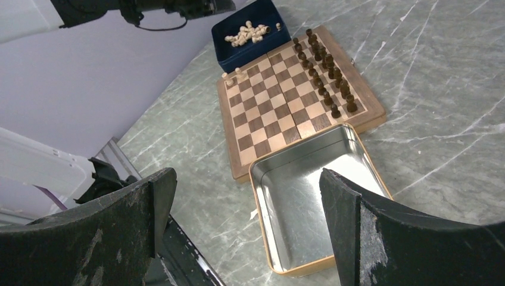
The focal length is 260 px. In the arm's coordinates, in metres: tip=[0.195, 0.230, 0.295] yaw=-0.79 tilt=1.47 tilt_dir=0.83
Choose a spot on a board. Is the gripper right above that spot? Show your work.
Board: pixel (276, 112)
Where the gripper would land: (334, 257)
Offset right in the picture: about -0.068 m
Offset up in the picture: about 0.266 m
Picture right, in the arm's axes = (cos(yaw), sin(yaw)) = (cos(-0.79), sin(-0.79)) = (0.704, -0.710)
Picture up, in the arm's axes = (-sin(yaw), cos(yaw)) = (0.710, 0.704)
Move = offset right * picture right + offset up * picture up = -0.068 * (0.704, -0.710) + 0.266 * (0.710, 0.704) = (0.141, 0.236) m
Goal = tip + move = (0.195, 0.230) + (0.141, 0.236) = (0.336, 0.466) m
Length of the move = sqrt(0.141^2 + 0.236^2) = 0.275 m
Lined up (within 0.02 m)? 0.275 >= 0.02, so no
